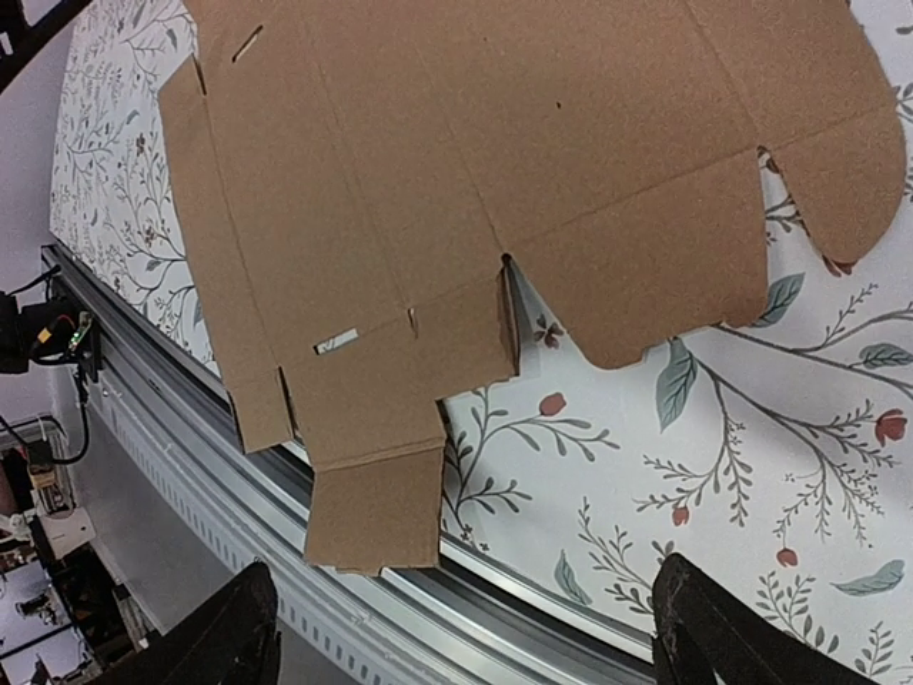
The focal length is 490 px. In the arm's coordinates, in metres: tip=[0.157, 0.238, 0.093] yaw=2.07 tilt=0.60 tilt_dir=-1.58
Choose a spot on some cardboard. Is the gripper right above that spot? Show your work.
Cardboard: pixel (365, 149)
Where the gripper would land: (586, 455)
Gap right in the image ≈ -0.091 m
Gap up in the image ≈ 0.117 m
Image right, in the arm's axes = (cos(yaw), sin(yaw)) = (cos(2.07), sin(2.07)) = (-0.479, 0.878)
Image up, in the arm's axes = (-sin(yaw), cos(yaw)) = (-0.878, -0.479)
Move = gap right × image right + gap up × image up = -0.091 × (-0.479, 0.878) + 0.117 × (-0.878, -0.479) = (-0.059, -0.136) m
Goal = tip + move = (0.157, 0.238) + (-0.059, -0.136) = (0.098, 0.102) m
Distance to move = √((-0.059)² + (-0.136)²) = 0.148 m
Lined up (within 0.02 m)? 0.148 ≥ 0.02, so no
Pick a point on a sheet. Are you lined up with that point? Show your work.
Sheet: pixel (749, 450)
Where the gripper would land: (586, 455)
Gap right in the image ≈ 0.056 m
Gap up in the image ≈ 0.009 m
Image right, in the arm's axes = (cos(yaw), sin(yaw)) = (cos(2.07), sin(2.07)) = (-0.479, 0.878)
Image up, in the arm's axes = (-sin(yaw), cos(yaw)) = (-0.878, -0.479)
Move = gap right × image right + gap up × image up = 0.056 × (-0.479, 0.878) + 0.009 × (-0.878, -0.479) = (-0.035, 0.045) m
Goal = tip + move = (0.157, 0.238) + (-0.035, 0.045) = (0.122, 0.283) m
Distance to move = √((-0.035)² + 0.045²) = 0.057 m
Lined up (within 0.02 m)? 0.057 ≥ 0.02, so no
